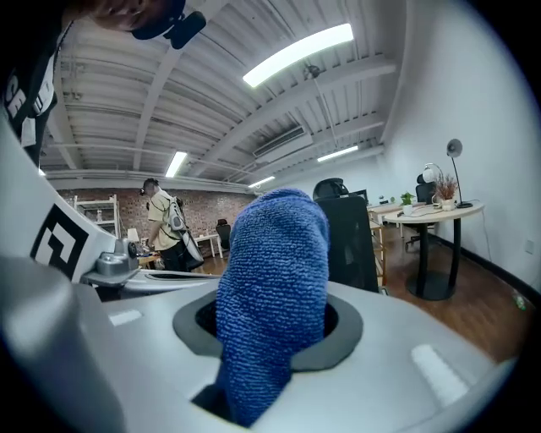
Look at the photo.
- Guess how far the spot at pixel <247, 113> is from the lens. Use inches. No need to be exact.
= 83
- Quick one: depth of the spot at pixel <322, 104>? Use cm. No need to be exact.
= 203
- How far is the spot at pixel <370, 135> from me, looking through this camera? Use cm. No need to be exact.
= 309
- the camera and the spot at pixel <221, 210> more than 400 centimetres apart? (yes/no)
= Yes
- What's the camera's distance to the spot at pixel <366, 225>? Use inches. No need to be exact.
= 15
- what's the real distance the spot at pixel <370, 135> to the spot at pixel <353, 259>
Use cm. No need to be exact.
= 488
